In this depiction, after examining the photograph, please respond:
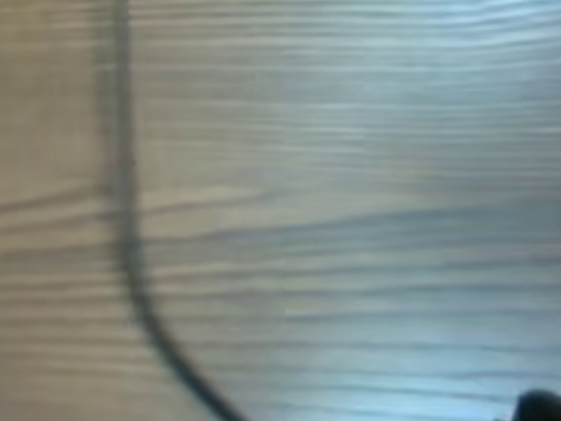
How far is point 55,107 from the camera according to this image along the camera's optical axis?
0.32 meters

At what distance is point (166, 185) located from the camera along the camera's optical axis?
31.1 centimetres

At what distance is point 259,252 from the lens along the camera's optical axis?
305 millimetres

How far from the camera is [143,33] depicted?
30.0 centimetres

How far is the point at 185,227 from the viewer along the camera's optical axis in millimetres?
312

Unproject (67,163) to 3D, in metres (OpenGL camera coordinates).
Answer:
(-0.088, 0.019, -0.322)

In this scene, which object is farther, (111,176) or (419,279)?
(111,176)

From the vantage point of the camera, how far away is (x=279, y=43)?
286 mm

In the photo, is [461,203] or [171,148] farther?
[171,148]

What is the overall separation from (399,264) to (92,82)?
0.14 meters

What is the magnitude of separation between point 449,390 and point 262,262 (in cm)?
7.6

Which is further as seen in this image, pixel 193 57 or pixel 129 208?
pixel 129 208

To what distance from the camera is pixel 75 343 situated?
338 millimetres

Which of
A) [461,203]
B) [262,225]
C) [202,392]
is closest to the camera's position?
[461,203]

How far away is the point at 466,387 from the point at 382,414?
1.23 inches

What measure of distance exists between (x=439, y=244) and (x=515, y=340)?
3.9cm

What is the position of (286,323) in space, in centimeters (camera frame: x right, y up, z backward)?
(0.1, -4.2, -30.8)

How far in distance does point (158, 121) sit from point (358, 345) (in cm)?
11.0

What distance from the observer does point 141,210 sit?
0.32 meters

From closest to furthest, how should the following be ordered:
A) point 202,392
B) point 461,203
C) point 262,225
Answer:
point 461,203 < point 262,225 < point 202,392

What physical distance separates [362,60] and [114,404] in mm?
176

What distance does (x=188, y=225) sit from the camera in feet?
1.02

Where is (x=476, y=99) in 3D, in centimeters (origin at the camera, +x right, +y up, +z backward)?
(6.1, 3.6, -27.3)
